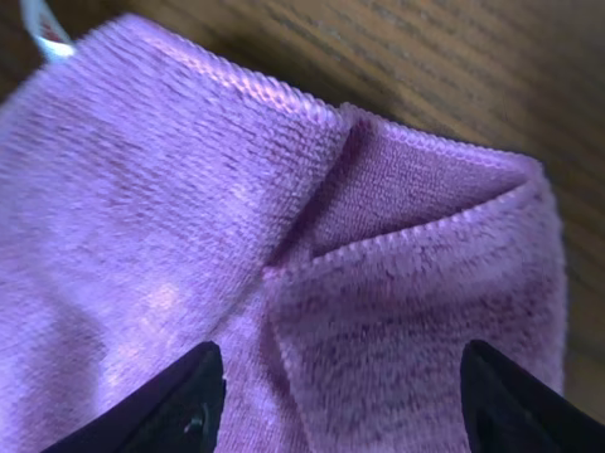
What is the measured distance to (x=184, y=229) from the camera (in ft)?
0.34

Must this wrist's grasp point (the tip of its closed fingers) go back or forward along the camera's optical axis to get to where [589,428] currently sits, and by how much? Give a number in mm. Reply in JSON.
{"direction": "back", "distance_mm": 40}

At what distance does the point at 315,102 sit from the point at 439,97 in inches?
1.87

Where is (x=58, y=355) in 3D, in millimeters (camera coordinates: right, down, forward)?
(-67, 36, 118)

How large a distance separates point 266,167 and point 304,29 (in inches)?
2.11

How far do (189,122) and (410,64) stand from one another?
0.07 meters

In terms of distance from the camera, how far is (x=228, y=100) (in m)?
0.09

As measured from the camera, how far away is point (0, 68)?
0.424ft

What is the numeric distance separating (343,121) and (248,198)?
1.12 inches

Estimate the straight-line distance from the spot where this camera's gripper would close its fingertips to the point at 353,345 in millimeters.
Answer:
16

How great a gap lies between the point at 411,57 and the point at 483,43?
0.02 meters

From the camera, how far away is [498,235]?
0.11 meters

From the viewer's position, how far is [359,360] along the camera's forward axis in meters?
0.11

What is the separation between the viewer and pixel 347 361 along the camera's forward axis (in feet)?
0.36

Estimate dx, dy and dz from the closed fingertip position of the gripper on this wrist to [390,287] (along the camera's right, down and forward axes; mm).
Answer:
(16, -18, 14)

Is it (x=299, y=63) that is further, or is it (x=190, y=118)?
(x=299, y=63)

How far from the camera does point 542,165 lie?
0.379 ft

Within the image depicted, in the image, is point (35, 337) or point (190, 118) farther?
point (35, 337)

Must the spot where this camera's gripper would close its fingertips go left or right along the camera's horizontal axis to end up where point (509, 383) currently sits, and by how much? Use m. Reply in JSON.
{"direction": "right", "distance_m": 0.029}

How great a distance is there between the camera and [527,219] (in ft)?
0.35

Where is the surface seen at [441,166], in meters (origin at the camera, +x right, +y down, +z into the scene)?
(0.040, -0.017, 0.113)

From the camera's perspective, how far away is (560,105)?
11.5 cm

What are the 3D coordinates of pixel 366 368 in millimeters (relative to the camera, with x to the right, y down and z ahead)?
(17, 38, 109)

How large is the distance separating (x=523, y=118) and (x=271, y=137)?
0.254 ft
